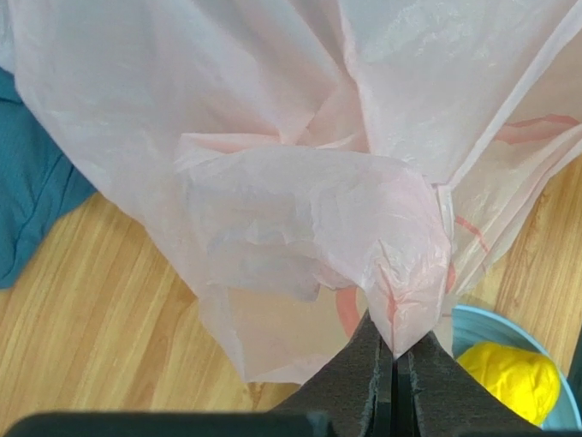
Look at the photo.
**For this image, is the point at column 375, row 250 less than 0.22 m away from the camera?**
Yes

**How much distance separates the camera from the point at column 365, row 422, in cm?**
Its depth is about 7.1 cm.

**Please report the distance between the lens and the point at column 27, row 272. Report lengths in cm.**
It's 35.6 cm away.

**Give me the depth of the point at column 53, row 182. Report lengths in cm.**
Around 34.0 cm.

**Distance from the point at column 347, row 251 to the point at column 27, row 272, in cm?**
Just about 28.6 cm.

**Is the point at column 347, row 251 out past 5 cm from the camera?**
Yes

